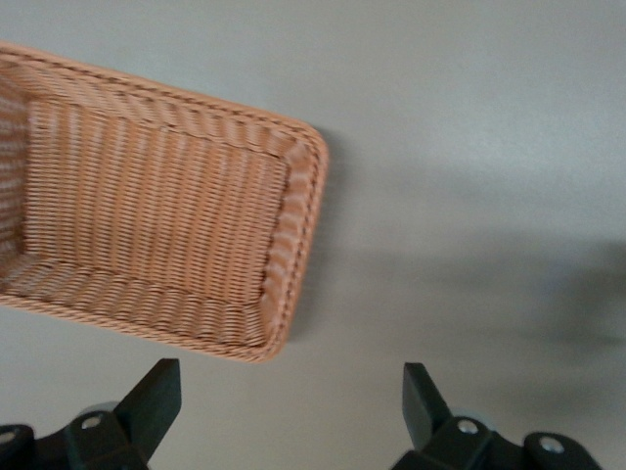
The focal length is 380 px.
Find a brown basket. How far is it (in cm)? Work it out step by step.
Position in the image: (159, 205)
Edge pixels: (111, 328), (169, 86)
Size in pixels = sqrt((169 - 111)^2 + (328 - 86)^2) = 249 px
True size: about 24.7 cm
Distance = focal length * true size / size in pixels = 380 * 24.7 / 249 = 37.7 cm
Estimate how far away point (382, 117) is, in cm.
39.6
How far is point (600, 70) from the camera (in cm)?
38.7
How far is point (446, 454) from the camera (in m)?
0.091
